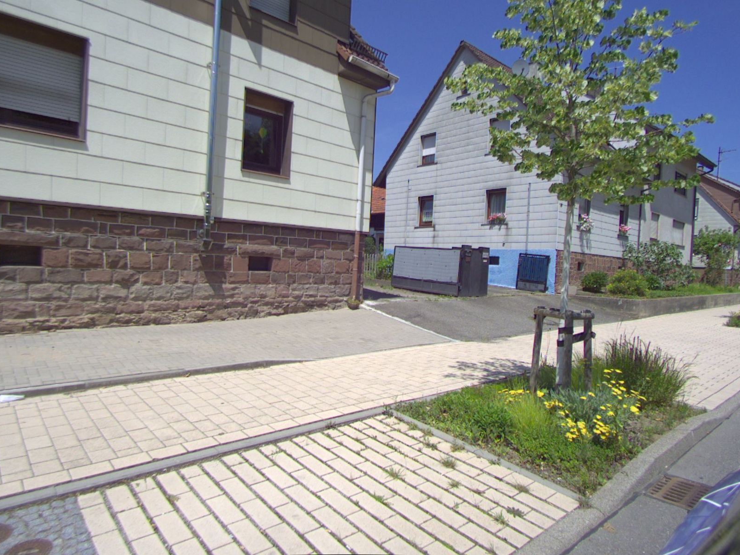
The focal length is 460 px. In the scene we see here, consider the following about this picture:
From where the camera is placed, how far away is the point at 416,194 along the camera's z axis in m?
21.7

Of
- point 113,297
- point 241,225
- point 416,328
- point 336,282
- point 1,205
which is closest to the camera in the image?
point 1,205

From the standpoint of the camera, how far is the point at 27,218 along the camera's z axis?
614cm

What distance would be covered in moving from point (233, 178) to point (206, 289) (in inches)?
77.3

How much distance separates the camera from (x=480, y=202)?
1909 cm

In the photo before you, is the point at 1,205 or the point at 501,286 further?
the point at 501,286

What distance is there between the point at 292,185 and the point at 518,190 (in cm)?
1154

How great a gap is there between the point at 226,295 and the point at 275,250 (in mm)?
1278

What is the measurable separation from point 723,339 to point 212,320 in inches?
435

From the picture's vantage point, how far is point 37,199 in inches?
241

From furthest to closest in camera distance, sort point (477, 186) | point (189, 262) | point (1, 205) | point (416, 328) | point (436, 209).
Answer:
point (436, 209) → point (477, 186) → point (416, 328) → point (189, 262) → point (1, 205)

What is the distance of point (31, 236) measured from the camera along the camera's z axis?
20.2 ft

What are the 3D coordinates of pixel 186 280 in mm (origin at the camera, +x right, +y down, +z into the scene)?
(-3118, 45, 7647)

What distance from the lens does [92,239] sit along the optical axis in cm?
669

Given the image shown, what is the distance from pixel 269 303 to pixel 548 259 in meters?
11.7

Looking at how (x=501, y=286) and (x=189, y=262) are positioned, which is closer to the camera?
(x=189, y=262)

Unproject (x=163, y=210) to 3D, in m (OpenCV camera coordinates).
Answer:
(-3.37, -1.06, 7.32)

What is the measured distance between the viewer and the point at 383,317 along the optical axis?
9.36 metres

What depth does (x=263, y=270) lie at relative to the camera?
8764 millimetres

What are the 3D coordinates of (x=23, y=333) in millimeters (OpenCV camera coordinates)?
(-4747, 742, 6060)

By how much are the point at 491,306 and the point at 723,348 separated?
4728 mm

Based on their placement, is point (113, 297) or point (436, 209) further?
point (436, 209)

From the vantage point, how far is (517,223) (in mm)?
17877
